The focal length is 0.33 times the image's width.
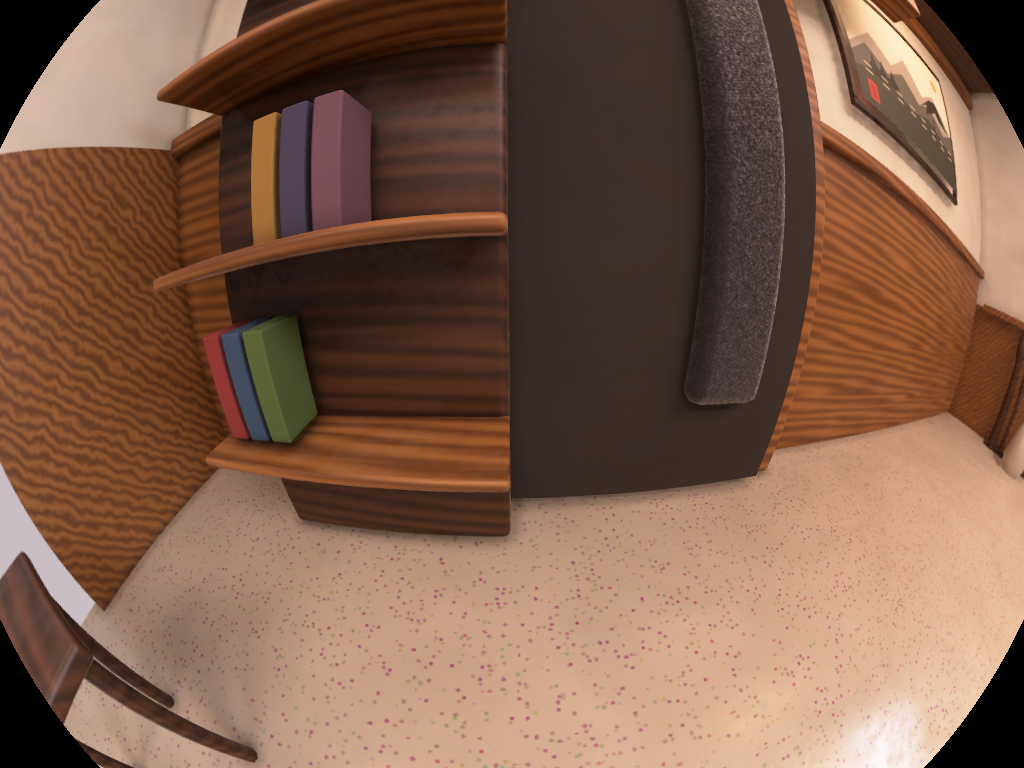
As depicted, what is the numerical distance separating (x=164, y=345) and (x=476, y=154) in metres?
1.192

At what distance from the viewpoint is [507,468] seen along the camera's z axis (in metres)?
0.526

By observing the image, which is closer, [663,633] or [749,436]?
[663,633]

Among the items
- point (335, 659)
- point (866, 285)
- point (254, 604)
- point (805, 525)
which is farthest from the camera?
point (866, 285)

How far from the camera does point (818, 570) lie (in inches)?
22.23

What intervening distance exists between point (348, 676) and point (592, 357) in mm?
875

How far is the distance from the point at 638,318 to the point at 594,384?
0.605 feet

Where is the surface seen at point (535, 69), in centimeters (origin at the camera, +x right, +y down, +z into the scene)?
(4.9, -65.0, 48.7)

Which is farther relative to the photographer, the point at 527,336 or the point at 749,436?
the point at 749,436

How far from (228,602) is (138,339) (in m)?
0.849

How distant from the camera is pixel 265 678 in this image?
14.80 inches

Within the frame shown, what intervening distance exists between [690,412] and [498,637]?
718 mm

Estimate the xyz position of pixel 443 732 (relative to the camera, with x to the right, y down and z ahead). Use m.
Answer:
(-0.121, 0.615, 0.363)

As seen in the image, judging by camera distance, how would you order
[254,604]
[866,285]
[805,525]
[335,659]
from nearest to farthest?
[335,659] → [254,604] → [805,525] → [866,285]

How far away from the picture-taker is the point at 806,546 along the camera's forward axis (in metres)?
0.652

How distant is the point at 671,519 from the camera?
856 millimetres

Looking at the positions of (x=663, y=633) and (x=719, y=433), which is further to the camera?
(x=719, y=433)

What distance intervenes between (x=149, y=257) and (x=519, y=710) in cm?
158.9

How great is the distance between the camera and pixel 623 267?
668 mm

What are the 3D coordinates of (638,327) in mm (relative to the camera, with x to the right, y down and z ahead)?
(285, -127, 723)

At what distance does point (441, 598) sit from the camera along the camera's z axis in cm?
65.3

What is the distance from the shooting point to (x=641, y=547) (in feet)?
2.545

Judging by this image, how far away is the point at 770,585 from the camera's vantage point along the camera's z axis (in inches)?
22.81
